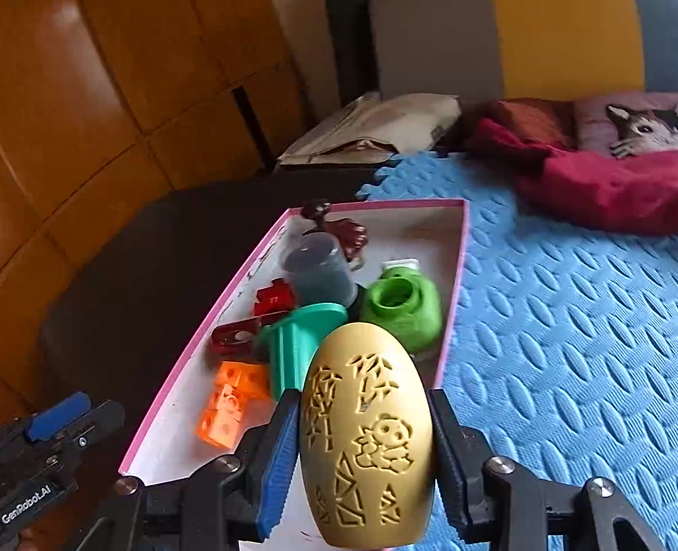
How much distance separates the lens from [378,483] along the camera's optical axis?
81mm

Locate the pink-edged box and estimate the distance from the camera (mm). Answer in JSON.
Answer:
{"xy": [416, 238], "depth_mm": 304}

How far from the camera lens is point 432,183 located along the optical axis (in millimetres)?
378

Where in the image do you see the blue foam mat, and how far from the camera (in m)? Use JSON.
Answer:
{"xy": [598, 390], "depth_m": 0.156}

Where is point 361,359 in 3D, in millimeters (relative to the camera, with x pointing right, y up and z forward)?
(7, -25, 103)

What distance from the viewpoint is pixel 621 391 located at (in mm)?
150

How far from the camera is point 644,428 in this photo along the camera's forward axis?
0.13 metres

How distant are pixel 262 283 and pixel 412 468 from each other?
0.26 meters

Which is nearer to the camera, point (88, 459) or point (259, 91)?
point (88, 459)

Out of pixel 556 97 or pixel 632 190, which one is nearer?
pixel 632 190

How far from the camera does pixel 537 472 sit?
13.9 cm

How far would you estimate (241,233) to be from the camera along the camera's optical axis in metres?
0.47

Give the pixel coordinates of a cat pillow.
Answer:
(655, 127)

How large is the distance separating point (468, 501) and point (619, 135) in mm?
716

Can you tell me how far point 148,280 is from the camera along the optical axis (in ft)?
1.59

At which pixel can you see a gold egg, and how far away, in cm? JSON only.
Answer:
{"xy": [365, 435], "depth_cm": 8.8}

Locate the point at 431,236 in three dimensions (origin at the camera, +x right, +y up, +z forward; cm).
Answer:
(8.1, 3.5, 29.8)

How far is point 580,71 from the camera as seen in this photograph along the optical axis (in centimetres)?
58.0

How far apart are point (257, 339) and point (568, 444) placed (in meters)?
0.21

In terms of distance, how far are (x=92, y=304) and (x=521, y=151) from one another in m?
0.69

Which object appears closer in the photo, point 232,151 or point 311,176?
point 311,176
